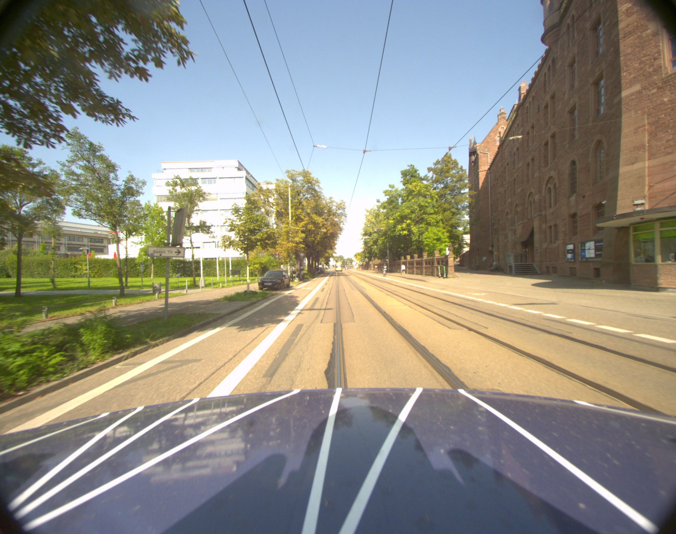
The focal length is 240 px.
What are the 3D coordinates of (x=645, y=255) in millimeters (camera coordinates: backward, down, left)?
(-11373, -670, -14663)

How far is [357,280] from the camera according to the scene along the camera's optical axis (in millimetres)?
26120

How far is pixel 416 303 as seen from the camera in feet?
33.4

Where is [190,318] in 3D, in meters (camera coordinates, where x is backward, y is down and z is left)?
(-8.26, 1.70, 5.17)

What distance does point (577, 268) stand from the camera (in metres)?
16.5

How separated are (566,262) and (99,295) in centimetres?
3356

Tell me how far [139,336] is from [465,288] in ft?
56.4

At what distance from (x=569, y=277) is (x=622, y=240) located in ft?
21.4

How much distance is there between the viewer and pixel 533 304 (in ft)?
30.8

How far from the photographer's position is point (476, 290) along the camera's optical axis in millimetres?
15024

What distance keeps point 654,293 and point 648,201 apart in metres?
5.57

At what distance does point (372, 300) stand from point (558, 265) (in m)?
18.8

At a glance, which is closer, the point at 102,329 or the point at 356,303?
the point at 102,329

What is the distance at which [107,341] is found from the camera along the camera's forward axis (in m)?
4.38

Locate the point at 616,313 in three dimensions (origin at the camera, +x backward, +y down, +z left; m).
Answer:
(-7.41, 1.36, -8.64)

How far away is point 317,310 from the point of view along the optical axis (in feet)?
30.6

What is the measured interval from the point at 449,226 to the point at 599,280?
1068 inches

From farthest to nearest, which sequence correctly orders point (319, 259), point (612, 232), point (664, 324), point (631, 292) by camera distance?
point (319, 259)
point (612, 232)
point (631, 292)
point (664, 324)

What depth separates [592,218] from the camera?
14914 millimetres

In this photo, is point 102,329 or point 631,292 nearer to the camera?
point 102,329

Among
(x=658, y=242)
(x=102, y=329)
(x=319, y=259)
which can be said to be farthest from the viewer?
(x=319, y=259)

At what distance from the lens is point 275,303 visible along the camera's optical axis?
1143cm

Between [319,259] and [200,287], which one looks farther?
[319,259]
